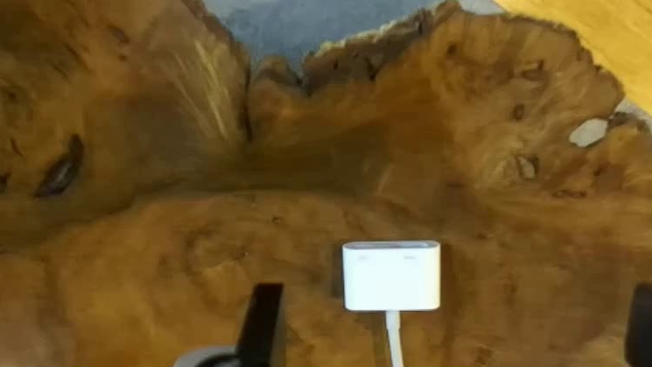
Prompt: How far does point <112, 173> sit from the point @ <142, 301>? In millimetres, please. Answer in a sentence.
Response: In the real scene, the point @ <142, 301> and point <112, 173> are separated by 50 mm, point to point.

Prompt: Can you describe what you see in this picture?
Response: A small white adapter with a white cable lies on a brown, natural-edged wooden surface, with dark gripper parts visible near the bottom and right edges.

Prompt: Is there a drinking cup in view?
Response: No, there's no drinking cup in view.

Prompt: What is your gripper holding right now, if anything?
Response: My gripper doesn't appear to be holding anything.

